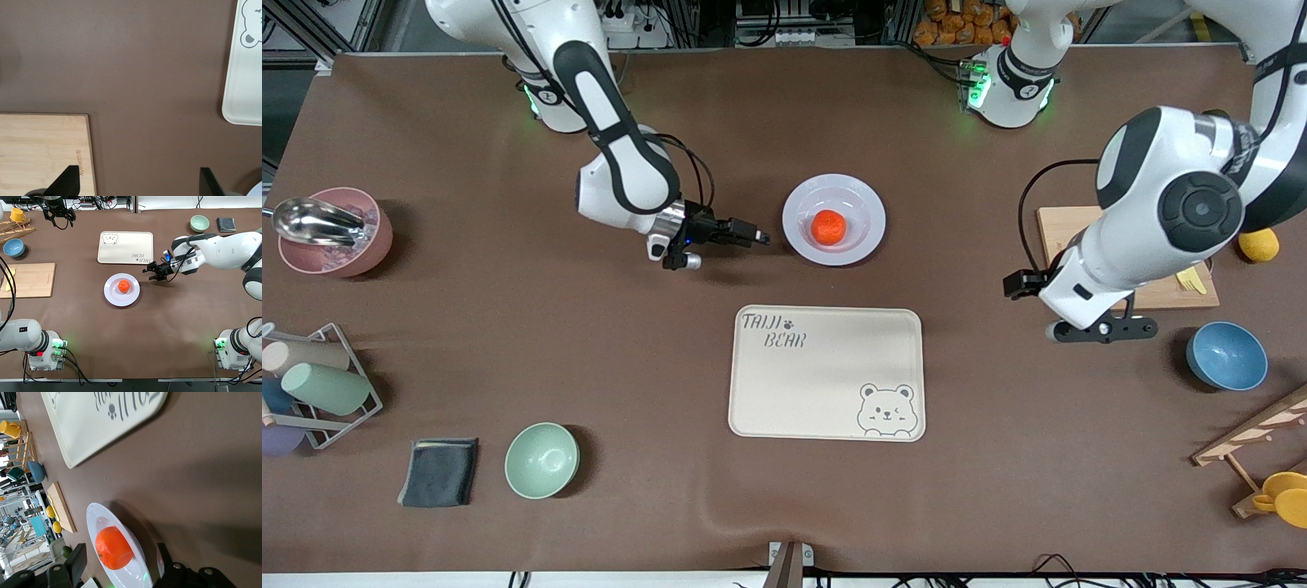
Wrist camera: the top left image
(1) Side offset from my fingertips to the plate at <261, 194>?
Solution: 10.2 in to the right
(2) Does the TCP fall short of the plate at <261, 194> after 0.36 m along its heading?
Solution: no
